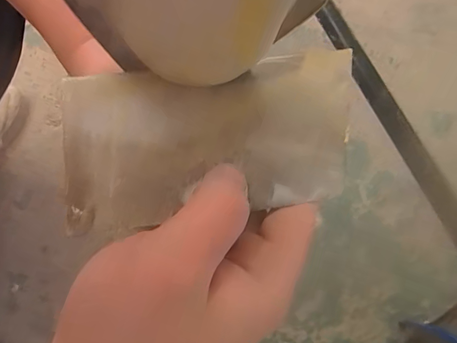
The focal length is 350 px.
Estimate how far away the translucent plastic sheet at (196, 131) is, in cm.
16.4
